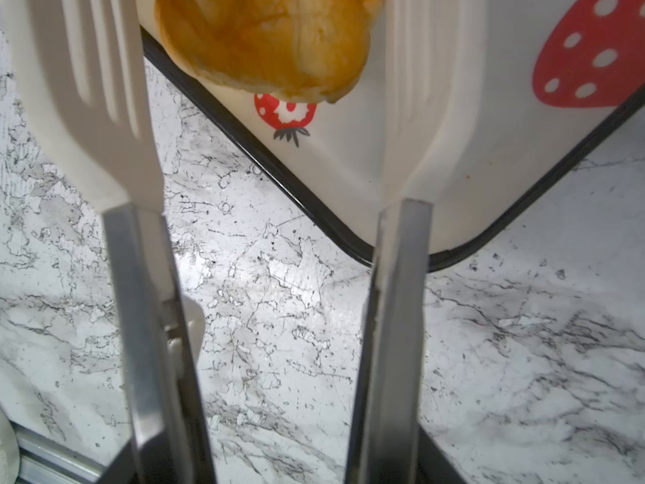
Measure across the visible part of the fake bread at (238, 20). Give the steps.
Real size ≈ 7.9 cm
Opposite edges: (156, 20), (375, 20)
Apparent size = 375 − 156 = 219 px
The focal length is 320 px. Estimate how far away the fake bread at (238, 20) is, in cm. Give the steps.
Depth = focal length × real size / apparent size = 320 × 7.9 / 219 = 11.5 cm
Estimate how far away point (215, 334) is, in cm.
19.5
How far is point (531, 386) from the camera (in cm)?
16.6
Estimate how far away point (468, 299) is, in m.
0.163
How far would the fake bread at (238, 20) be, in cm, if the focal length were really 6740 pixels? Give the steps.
Depth = focal length × real size / apparent size = 6740 × 7.9 / 219 = 243.1 cm
